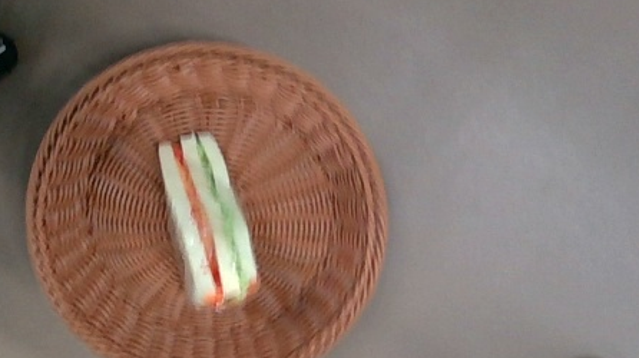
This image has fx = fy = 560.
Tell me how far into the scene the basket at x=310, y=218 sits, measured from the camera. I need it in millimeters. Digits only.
486
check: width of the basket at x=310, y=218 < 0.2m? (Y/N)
N
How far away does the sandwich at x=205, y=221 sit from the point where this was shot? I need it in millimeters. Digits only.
417
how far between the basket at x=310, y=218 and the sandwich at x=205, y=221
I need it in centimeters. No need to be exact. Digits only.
11
